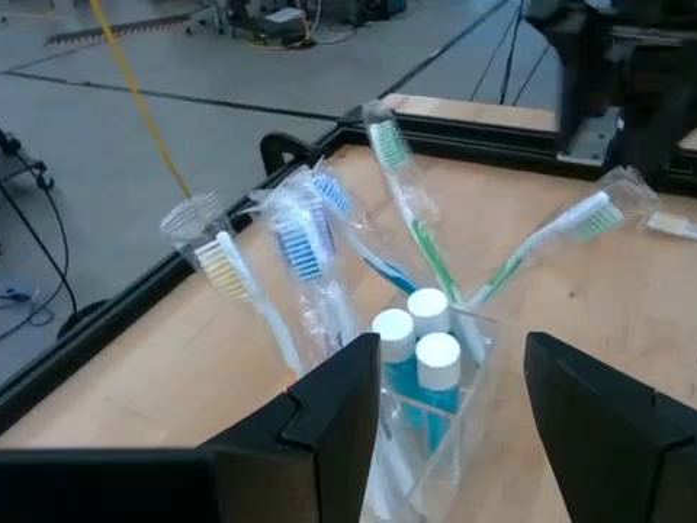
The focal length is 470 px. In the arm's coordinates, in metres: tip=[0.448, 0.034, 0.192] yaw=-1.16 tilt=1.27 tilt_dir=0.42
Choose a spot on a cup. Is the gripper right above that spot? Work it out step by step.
Cup: at (418, 422)
Where the gripper would land: below the picture
Offset right in the picture ≈ -0.010 m
Offset up in the picture ≈ 0.070 m
Picture right, in the arm's axes = (cos(yaw), sin(yaw)) = (cos(-1.16), sin(-1.16)) = (0.399, -0.917)
Picture up, in the arm's axes = (-sin(yaw), cos(yaw)) = (0.917, 0.399)
Move = offset right · picture right + offset up · picture up = -0.010 · (0.399, -0.917) + 0.070 · (0.917, 0.399) = (0.060, 0.037) m
Goal = tip + move = (0.448, 0.034) + (0.060, 0.037) = (0.508, 0.071) m
Distance to move = √(0.060² + 0.037²) = 0.070 m
Lined up (within 0.02 m)? 0.070 ≥ 0.02, so no
